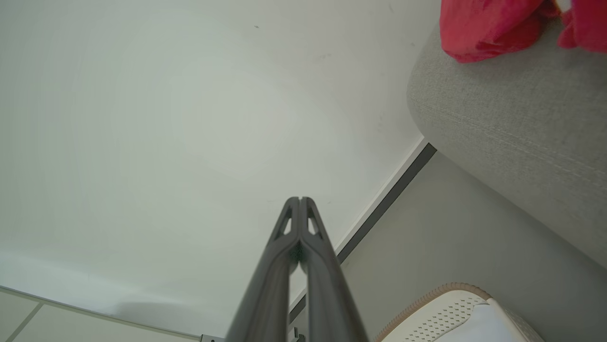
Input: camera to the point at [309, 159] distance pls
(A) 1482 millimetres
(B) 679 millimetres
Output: B
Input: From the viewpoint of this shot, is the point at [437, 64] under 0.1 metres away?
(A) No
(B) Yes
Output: A
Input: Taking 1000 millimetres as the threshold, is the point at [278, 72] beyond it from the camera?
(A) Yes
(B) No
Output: B
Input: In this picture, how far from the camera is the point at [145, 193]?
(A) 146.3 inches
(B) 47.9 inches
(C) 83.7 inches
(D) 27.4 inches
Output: D
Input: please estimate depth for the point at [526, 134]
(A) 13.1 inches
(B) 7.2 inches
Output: B
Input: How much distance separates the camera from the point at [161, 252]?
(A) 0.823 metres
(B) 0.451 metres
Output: A
